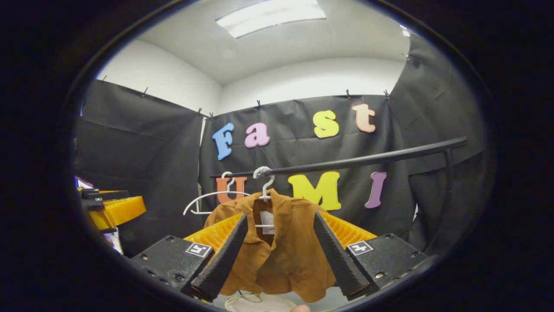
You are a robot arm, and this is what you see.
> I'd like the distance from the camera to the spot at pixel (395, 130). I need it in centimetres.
About 83.9 centimetres.
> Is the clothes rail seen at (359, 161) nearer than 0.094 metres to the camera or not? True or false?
False
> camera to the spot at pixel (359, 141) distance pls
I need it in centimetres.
The spot at pixel (359, 141) sits about 88.1 centimetres away.
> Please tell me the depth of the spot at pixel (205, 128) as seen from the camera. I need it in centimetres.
The camera is 120.8 centimetres from the spot at pixel (205, 128).
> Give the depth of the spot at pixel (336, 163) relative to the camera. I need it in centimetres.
About 22.2 centimetres.
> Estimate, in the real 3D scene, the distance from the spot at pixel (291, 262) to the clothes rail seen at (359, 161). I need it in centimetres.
Estimated: 33.5 centimetres.
